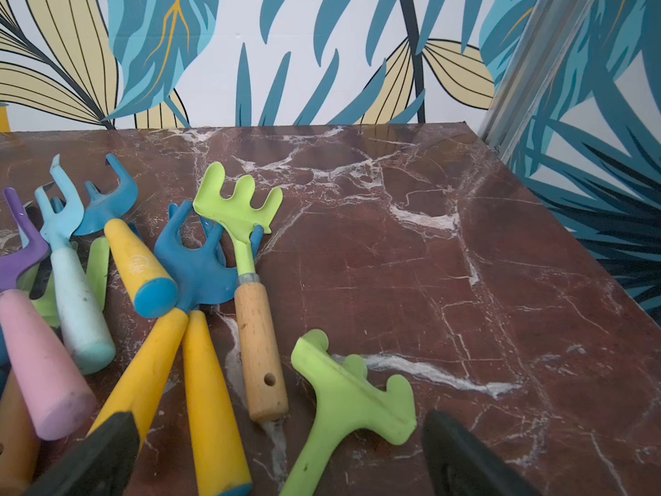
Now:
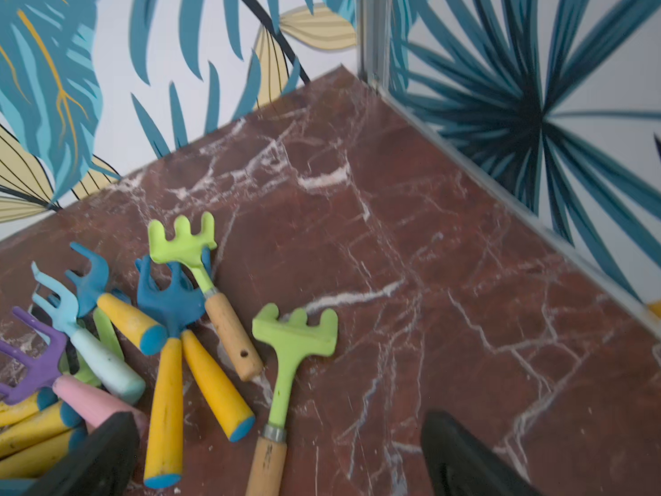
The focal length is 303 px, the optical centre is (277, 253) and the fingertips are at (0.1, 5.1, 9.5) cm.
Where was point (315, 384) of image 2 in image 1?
[356, 479]
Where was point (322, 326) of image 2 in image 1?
[393, 396]
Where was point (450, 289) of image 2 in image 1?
[595, 433]
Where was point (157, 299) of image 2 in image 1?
[179, 254]
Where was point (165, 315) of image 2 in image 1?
[182, 276]
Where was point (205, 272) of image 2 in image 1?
[250, 252]
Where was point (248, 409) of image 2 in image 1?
[246, 469]
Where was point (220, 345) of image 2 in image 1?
[233, 353]
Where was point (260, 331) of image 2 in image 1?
[304, 359]
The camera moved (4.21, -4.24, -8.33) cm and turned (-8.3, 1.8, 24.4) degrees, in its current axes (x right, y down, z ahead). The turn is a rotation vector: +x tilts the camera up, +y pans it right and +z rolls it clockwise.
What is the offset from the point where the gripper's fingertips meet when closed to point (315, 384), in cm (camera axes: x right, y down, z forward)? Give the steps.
Match in image 1: (356, 479)
Lens distortion: small
Corrected for the turn = (356, 479) rotated by (8.3, -1.8, -24.4) degrees = (410, 372)
Parallax in x = 410 - 315 = 95 px
Pixels from centre = 410 - 277 = 133 px
Depth = (focal length * move right - pixels from centre * move ahead) / parallax = (303 * 4.21 - 133 * (-8.33)) / 95 = (1275.63 - (-1107.89)) / 95 = 2383.52 / 95 = 25.1 cm
Right of the camera: about 3.2 cm
Down from the camera: about 10.1 cm
From the fingertips = (right, down, depth) - fingertips = (3.2, 10.1, 25.1) - (0.1, 5.1, 9.5) = (3.1, 5.0, 15.6) cm
Between the fingers? no
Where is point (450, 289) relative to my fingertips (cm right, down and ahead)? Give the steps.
Match in image 1: (595, 433)
Lens distortion: small
Corrected for the turn = (595, 433) rotated by (8.3, -1.8, -24.4) degrees = (597, 244)
Parallax in x = 597 - 450 = 147 px
Pixels from centre = 597 - 277 = 320 px
Depth = (focal length * move right - pixels from centre * move ahead) / parallax = (303 * 4.21 - 320 * (-8.33)) / 147 = (1275.63 - (-2665.6)) / 147 = 3941.23 / 147 = 26.8 cm
Right of the camera: about 15.3 cm
Down from the camera: about 3.0 cm
From the fingertips = (right, down, depth) - fingertips = (15.3, 3.0, 26.8) - (0.1, 5.1, 9.5) = (15.2, -2.1, 17.3) cm
Between the fingers? no
